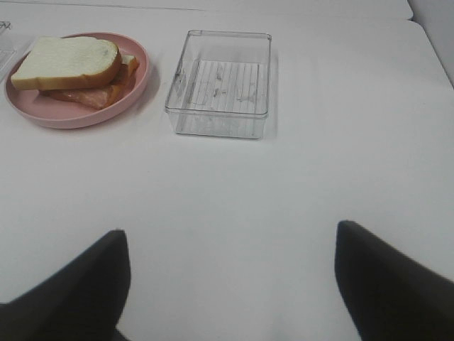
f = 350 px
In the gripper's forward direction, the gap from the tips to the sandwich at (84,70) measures 39.9 centimetres.
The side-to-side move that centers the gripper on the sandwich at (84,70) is 18.6 centimetres to the left.
